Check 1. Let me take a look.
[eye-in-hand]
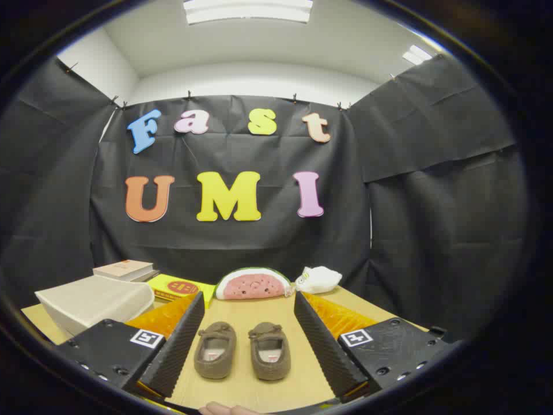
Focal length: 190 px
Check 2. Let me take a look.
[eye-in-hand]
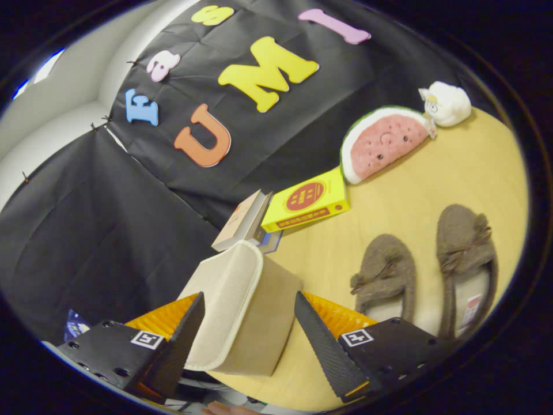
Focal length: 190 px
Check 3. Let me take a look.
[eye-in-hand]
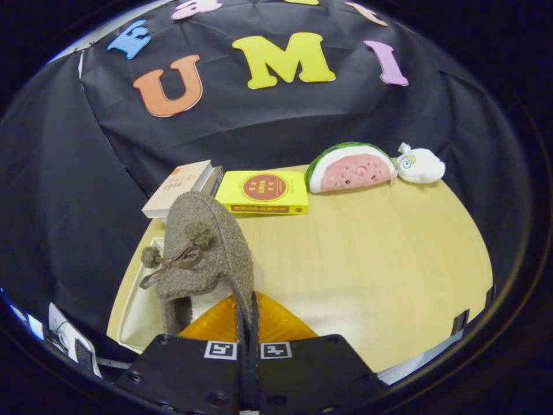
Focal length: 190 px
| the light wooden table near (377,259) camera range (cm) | 37.2 |
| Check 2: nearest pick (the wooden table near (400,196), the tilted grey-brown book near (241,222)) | wooden table |
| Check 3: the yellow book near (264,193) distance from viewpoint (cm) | 52.1 |
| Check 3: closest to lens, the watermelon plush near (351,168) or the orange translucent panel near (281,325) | orange translucent panel |
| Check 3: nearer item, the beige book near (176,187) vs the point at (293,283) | point at (293,283) |
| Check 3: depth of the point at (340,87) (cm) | 57.4 |
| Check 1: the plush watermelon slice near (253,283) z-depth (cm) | 63.8 |
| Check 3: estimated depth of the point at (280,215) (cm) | 53.1 |
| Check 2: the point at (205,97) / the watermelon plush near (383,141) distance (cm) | 79.1 |
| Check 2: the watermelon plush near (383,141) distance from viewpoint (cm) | 37.7 |
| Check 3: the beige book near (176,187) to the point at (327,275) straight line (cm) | 52.0 |
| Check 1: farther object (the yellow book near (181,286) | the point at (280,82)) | point at (280,82) |
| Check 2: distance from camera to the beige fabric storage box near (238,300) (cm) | 21.0 |
